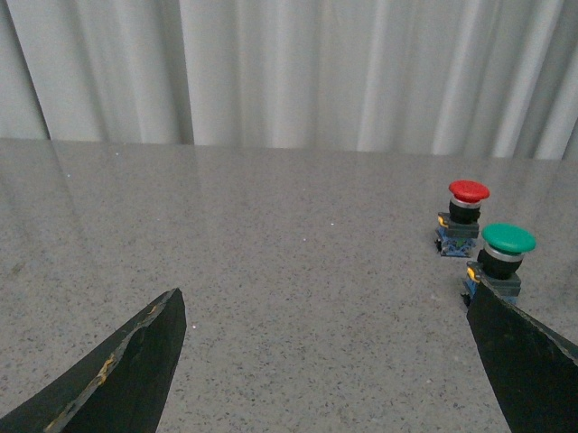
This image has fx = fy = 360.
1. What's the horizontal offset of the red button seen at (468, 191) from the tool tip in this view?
I'd say 16.8 cm to the right.
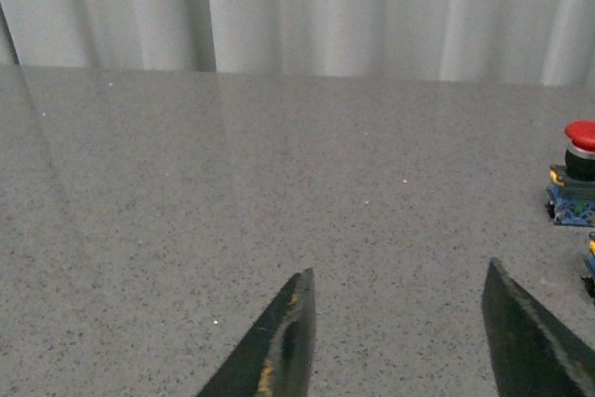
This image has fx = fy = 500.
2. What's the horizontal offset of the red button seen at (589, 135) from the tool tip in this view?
I'd say 16.7 cm to the right.
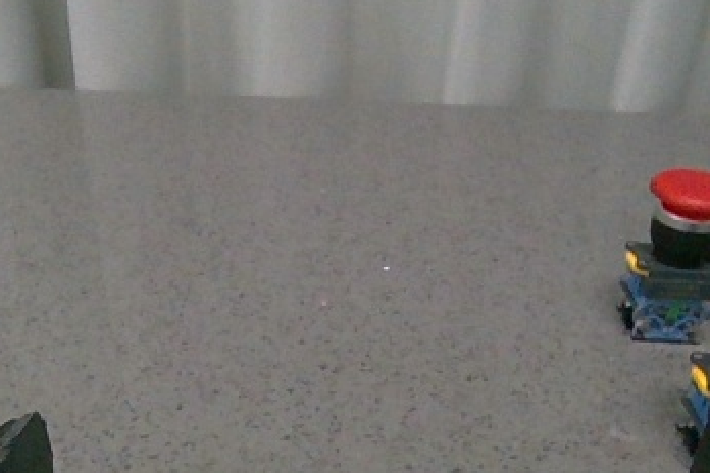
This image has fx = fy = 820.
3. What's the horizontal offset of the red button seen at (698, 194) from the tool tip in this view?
I'd say 17.2 cm to the right.
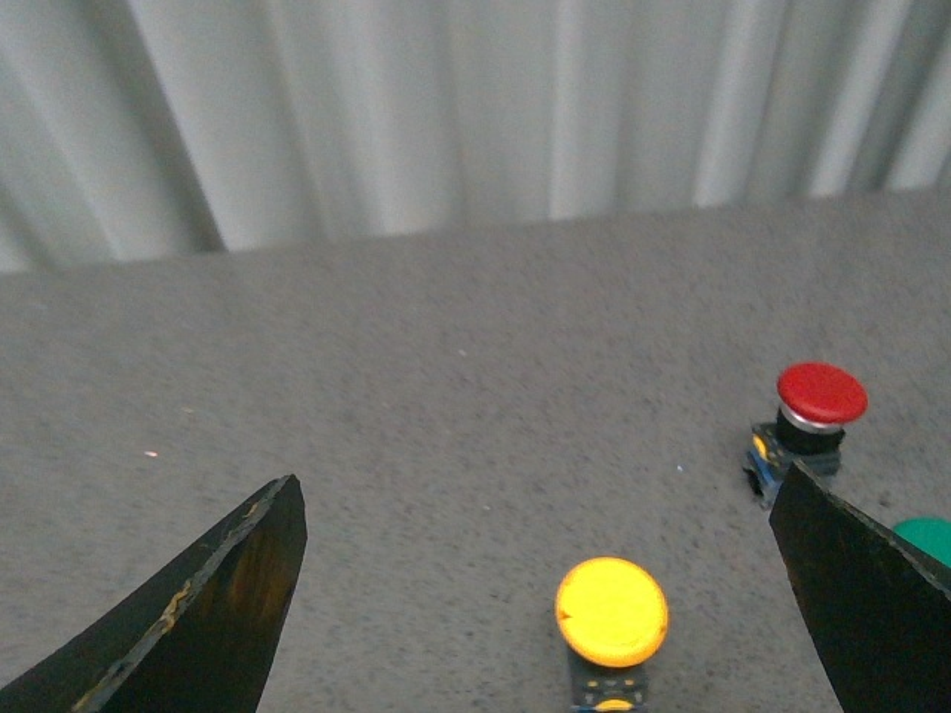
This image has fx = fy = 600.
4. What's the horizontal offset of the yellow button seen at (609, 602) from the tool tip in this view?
I'd say 3.9 cm to the right.
